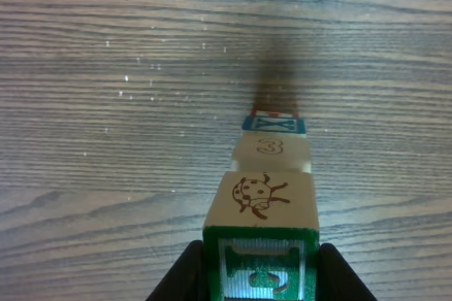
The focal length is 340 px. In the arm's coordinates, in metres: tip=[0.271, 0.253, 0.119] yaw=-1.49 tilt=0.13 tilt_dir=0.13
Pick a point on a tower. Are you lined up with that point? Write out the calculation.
Tower: pixel (260, 201)
Going straight down, the gripper lands at: (272, 260)
Error right in the image ≈ -0.004 m
Error up in the image ≈ 0.016 m
Image right, in the arm's axes = (cos(yaw), sin(yaw)) = (cos(-1.49), sin(-1.49)) = (0.081, -0.997)
Image up, in the arm's axes = (-sin(yaw), cos(yaw)) = (0.997, 0.081)
Move = error right * image right + error up * image up = -0.004 * (0.081, -0.997) + 0.016 * (0.997, 0.081) = (0.016, 0.005) m
New position = tip + move = (0.271, 0.253) + (0.016, 0.005) = (0.287, 0.258) m
Distance to move = sqrt(0.016^2 + 0.005^2) = 0.017 m
Lined up (within 0.02 m)? 0.017 < 0.02, so yes
